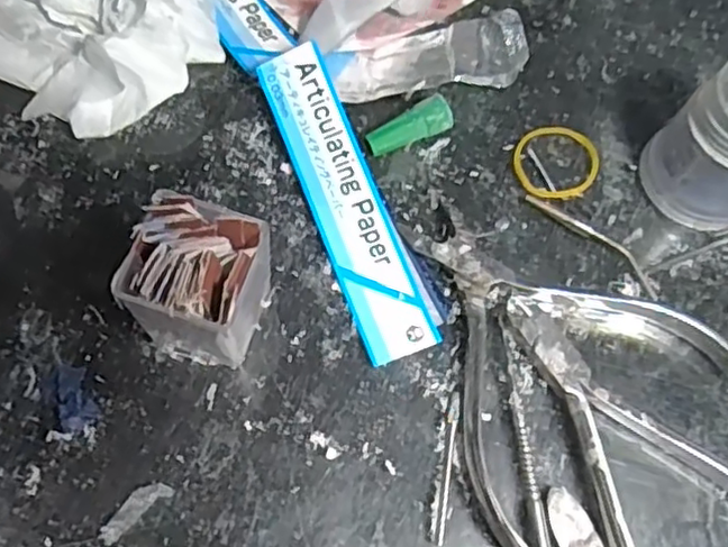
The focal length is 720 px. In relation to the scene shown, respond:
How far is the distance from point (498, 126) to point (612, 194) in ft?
0.166

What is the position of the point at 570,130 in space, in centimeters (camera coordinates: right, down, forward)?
(8.0, -5.5, 27.9)

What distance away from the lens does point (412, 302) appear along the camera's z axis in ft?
0.808

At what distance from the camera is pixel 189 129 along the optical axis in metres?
0.273

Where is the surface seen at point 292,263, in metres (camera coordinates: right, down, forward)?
(-0.025, -0.004, 0.253)

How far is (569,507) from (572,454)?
0.057 feet

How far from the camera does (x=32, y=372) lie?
232 mm

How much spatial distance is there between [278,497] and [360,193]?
107 mm

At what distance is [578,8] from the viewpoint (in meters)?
0.305

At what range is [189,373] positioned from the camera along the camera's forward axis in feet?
0.776

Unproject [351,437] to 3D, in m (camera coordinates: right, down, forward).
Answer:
(-0.004, 0.053, 0.233)

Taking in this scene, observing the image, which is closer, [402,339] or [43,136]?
[402,339]

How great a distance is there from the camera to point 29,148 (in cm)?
26.5

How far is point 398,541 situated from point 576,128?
0.552 feet

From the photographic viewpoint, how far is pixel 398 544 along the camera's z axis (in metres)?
0.222

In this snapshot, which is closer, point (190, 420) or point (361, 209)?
point (190, 420)

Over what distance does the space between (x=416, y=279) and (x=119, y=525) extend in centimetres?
12.3

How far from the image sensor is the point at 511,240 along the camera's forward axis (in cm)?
26.2

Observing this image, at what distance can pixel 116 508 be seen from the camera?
218mm

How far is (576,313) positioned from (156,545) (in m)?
0.156

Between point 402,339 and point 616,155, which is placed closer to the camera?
point 402,339
